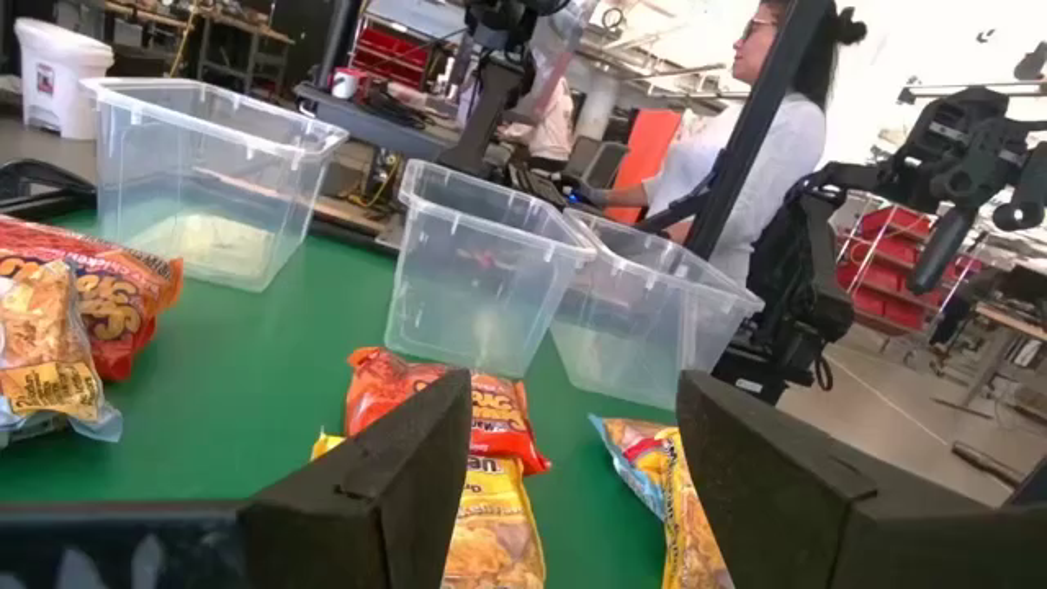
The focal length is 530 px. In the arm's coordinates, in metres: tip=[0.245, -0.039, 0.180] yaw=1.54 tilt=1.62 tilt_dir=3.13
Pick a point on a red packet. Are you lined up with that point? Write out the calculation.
Red packet: at (503, 427)
Going straight down, the gripper lands: below the image
Error right in the image ~ 0.022 m
Error up in the image ~ 0.223 m
Image right, in the arm's axes = (cos(yaw), sin(yaw)) = (cos(1.54), sin(1.54)) = (0.031, 1.000)
Image up, in the arm's axes = (-sin(yaw), cos(yaw)) = (-1.000, 0.031)
Move = error right * image right + error up * image up = 0.022 * (0.031, 1.000) + 0.223 * (-1.000, 0.031) = (-0.222, 0.029) m
Target = tip + move = (0.245, -0.039) + (-0.222, 0.029) = (0.023, -0.010) m
Length of the move = sqrt((-0.222)**2 + 0.029**2) = 0.224 m
Lined up (within 0.02 m)? 0.224 >= 0.02, so no
